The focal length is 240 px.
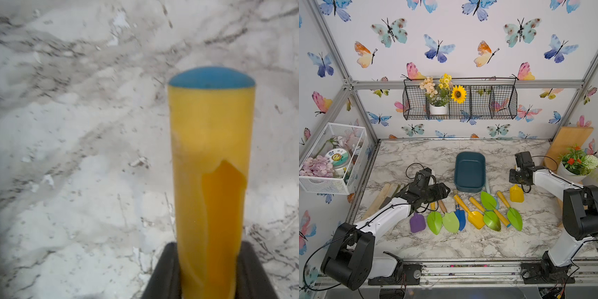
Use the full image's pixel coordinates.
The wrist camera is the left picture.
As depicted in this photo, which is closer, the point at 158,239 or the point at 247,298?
the point at 247,298

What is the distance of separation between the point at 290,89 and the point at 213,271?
12.4cm

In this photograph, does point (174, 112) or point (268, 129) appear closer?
point (174, 112)

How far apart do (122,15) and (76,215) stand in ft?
0.426

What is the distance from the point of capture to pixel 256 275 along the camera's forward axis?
7.2 cm

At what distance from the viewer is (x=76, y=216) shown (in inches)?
6.84

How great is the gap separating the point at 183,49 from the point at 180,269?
0.126 m

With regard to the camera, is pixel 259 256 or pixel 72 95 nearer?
pixel 259 256

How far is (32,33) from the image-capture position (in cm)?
17.9

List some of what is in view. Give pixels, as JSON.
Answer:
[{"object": "yellow shovel", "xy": [211, 134]}]

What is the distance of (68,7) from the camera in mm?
173

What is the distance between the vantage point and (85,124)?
0.563 feet

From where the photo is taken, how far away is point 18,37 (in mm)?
182

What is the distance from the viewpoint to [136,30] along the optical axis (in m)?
0.162

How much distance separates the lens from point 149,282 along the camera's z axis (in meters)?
0.078

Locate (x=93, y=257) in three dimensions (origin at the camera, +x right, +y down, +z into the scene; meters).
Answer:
(-0.033, 0.064, 0.172)

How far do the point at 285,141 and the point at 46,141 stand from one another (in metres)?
0.160

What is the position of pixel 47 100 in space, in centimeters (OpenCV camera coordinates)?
(-6.7, -3.3, 17.7)
